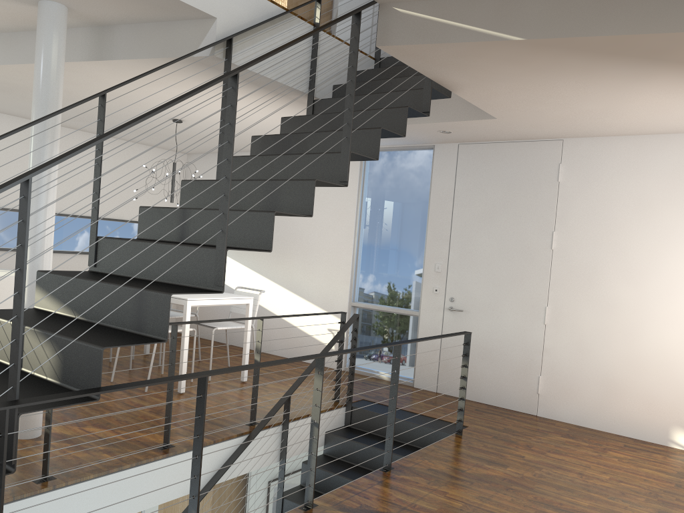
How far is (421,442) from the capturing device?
421 centimetres

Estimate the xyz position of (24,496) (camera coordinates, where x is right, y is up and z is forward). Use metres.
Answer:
(-1.41, -1.00, 2.63)

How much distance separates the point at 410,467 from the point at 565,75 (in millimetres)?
2286

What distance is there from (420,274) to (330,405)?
5.18 feet

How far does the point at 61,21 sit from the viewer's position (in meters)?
3.24

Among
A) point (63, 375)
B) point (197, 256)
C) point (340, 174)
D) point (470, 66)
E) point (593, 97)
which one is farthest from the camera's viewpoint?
point (593, 97)

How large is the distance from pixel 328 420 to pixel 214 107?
2.53 meters

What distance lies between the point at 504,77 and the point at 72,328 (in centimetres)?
250

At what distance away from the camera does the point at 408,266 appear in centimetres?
550

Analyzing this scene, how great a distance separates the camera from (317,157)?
293cm

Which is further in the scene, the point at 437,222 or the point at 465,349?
the point at 437,222

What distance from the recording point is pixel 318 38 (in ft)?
12.7

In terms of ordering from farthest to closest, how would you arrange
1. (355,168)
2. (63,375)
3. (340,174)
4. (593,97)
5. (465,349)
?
(355,168) → (465,349) → (593,97) → (340,174) → (63,375)

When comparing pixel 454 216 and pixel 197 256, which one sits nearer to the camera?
pixel 197 256

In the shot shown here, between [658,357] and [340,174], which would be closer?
[340,174]

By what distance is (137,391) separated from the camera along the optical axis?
4460mm

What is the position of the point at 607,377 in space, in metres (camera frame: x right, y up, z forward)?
(1.98, -0.79, 4.41)

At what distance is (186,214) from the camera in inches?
108

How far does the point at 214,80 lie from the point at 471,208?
3316 mm

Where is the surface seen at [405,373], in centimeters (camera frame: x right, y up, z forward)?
(59, -95, 554)

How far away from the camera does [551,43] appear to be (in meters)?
2.68

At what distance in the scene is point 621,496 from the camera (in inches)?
125

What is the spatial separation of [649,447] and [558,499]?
1464 millimetres
